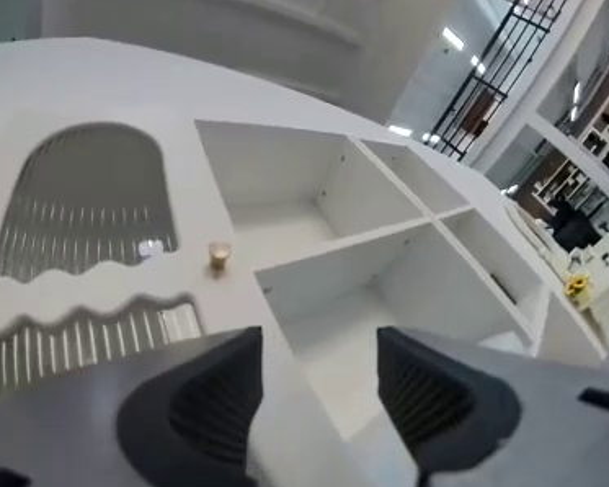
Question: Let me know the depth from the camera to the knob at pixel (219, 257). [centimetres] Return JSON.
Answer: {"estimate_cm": 21}

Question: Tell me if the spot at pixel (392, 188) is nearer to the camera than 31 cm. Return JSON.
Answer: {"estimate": false}

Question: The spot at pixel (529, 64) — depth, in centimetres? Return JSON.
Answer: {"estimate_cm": 229}

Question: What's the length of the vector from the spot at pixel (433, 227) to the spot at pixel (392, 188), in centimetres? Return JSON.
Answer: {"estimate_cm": 13}

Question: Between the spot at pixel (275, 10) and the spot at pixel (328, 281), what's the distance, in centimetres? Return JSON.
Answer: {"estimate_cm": 485}

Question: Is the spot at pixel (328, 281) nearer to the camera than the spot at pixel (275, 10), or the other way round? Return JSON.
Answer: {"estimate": "spot at pixel (328, 281)"}

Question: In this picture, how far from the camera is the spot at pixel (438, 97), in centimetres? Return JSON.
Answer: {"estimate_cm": 489}

